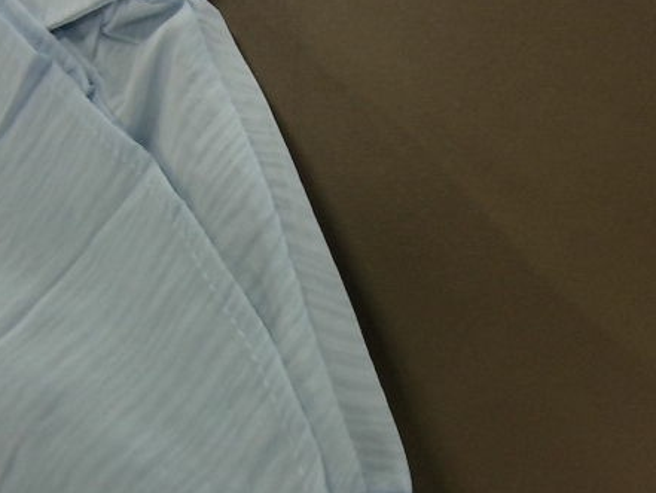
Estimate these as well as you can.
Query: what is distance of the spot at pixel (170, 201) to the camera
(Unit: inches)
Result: 8.2 in.
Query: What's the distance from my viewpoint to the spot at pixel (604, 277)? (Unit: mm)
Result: 200 mm.
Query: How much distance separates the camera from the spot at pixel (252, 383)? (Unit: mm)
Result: 188 mm.
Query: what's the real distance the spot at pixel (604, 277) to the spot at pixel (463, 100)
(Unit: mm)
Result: 64 mm.
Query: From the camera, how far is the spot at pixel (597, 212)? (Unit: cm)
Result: 20.0 cm.
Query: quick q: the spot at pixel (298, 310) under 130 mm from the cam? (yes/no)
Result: No.
